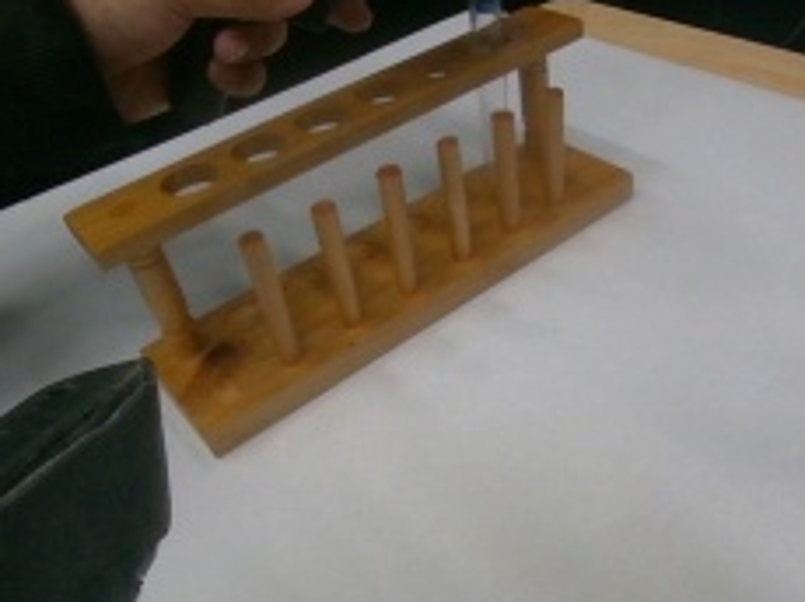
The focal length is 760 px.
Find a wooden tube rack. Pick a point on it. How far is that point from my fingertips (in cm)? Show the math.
Where the fingertips would meet: at (517, 390), depth ~ 11.2 cm
Wooden tube rack: at (250, 355), depth ~ 31.3 cm
Ahead = object depth - fingertip depth = 31.3 - 11.2 = 20.1 cm
Right of the fingertips ~ -9.4 cm
Down from the fingertips ~ -0.3 cm
Distance = sqrt(ahead**2 + right**2 + down**2) = sqrt(20.1**2 + (-9.4)**2 + (-0.3)**2) = 22.2 cm
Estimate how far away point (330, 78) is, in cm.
56.3
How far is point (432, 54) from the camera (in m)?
0.342
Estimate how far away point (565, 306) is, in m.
0.336
